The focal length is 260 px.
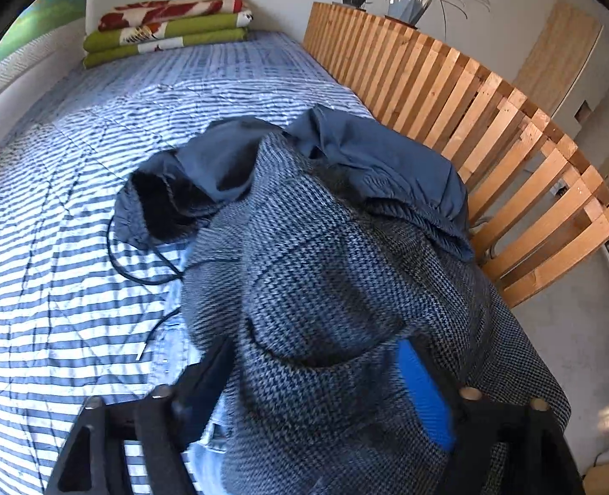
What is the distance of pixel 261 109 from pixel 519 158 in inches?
21.30

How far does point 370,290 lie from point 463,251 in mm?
117

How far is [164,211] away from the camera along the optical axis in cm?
27.6

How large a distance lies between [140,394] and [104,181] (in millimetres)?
334

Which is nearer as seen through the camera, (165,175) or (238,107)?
(165,175)

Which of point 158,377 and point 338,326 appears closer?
point 338,326

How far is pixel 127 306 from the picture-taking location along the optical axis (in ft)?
0.78

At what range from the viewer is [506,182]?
371mm

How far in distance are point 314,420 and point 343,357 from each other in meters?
0.03

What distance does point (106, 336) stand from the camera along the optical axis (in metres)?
0.21

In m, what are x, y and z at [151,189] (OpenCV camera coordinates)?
(-0.180, -0.071, 0.265)

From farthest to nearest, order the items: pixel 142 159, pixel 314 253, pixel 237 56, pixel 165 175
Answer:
pixel 237 56 > pixel 142 159 > pixel 165 175 > pixel 314 253

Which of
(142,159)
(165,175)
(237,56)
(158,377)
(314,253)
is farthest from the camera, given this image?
(237,56)

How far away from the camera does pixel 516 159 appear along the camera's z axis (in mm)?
340

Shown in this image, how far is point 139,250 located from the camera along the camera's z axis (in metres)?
0.28

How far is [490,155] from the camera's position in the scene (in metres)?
0.40

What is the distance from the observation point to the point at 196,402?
0.200 ft

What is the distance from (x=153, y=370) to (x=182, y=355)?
0.04 meters

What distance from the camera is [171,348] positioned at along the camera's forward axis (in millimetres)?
205

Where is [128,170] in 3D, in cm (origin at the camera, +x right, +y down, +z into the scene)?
(-29.1, -13.2, 35.1)

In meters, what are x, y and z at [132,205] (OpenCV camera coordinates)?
(-0.194, -0.050, 0.247)

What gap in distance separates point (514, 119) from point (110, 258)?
67.9 centimetres

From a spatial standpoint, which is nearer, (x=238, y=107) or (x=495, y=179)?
(x=495, y=179)
